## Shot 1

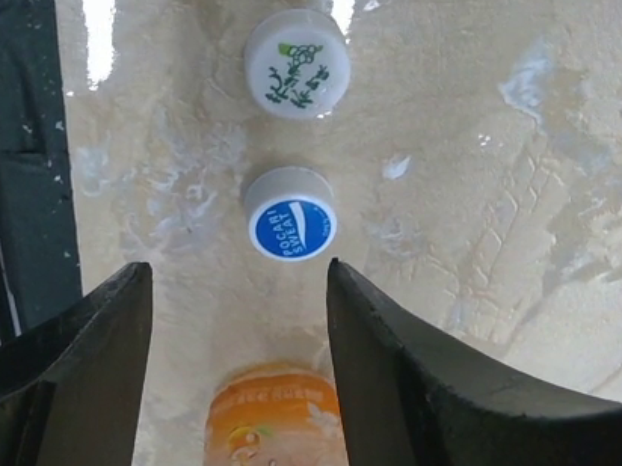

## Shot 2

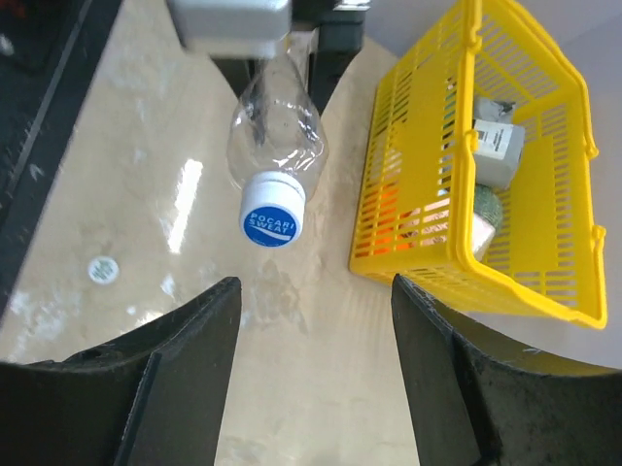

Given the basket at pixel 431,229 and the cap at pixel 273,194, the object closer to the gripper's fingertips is the cap.
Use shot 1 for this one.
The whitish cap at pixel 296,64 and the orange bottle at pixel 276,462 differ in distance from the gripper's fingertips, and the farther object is the orange bottle.
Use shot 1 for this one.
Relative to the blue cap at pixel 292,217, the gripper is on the left.
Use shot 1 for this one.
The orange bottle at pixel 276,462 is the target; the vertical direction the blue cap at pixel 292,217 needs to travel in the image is down.
